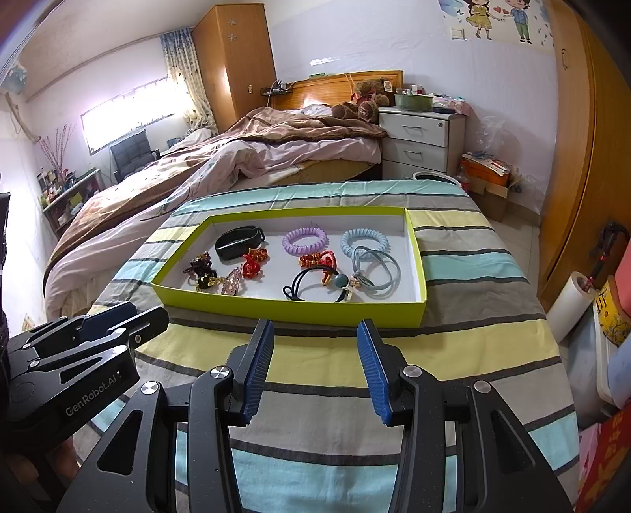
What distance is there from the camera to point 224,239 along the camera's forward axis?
1.044ft

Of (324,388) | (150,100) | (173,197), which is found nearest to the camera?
(324,388)

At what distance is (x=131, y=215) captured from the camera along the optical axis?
26.35 inches

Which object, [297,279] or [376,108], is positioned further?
[376,108]

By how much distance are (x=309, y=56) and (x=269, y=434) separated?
8.269 feet

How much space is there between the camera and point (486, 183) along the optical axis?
1.043 m

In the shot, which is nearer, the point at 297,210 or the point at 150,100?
the point at 297,210

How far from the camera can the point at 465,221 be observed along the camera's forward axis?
28.9 centimetres

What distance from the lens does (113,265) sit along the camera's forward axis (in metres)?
0.544

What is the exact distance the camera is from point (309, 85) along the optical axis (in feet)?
5.613

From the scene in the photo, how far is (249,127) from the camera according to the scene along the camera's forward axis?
1.795 m

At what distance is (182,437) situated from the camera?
130mm

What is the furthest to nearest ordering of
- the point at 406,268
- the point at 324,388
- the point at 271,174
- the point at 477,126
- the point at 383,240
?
the point at 477,126 → the point at 271,174 → the point at 383,240 → the point at 406,268 → the point at 324,388

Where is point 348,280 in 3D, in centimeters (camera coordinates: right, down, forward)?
(3.1, 1.4, 21.7)

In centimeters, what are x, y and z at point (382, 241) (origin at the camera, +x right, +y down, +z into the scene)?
(7.7, -2.7, 26.6)

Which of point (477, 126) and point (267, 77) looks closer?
point (477, 126)

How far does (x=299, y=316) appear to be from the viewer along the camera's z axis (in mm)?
197

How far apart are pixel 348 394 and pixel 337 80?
2.057 m

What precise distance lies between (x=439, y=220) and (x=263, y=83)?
2.537 meters

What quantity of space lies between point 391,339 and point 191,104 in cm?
308.9

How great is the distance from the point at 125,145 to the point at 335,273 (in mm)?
2816

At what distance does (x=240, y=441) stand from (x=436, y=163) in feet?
4.243

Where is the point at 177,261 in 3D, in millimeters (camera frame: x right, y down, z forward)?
(-173, -4, 273)
